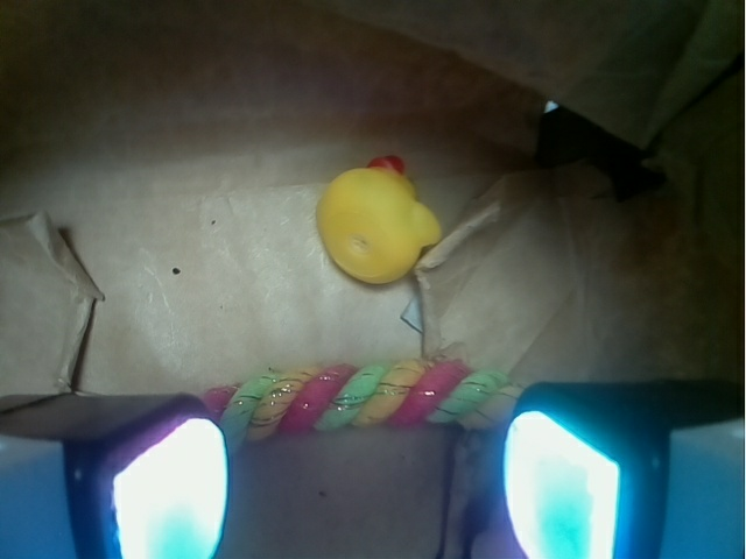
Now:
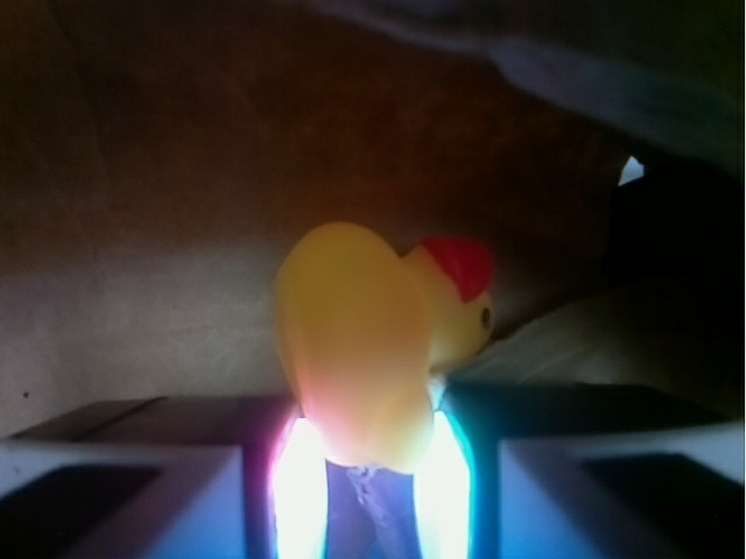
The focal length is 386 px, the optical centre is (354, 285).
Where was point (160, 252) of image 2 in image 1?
[294, 144]
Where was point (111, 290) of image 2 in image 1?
[265, 164]
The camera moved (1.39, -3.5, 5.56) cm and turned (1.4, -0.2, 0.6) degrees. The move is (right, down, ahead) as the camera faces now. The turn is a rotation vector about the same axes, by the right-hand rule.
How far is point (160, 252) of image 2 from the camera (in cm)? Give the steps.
Same point in image 1: (294, 144)
Lens distortion: small
Without the rotation = (294, 144) rotated by (-1.4, 0.2, -0.6) degrees = (294, 155)
Shift in x = 294 - 160 = 134 px
Pixels from centre = 294 - 354 = -60 px
Depth = (focal length * move right - pixels from centre * move ahead) / shift = (386 * 1.39 - (-60) * 5.56) / 134 = (536.54 - (-333.6)) / 134 = 870.14 / 134 = 6.5 cm
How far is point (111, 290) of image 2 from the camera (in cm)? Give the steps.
Same point in image 1: (265, 164)
Lens distortion: too large to triangulate
Estimated depth ≈ 6.4 cm
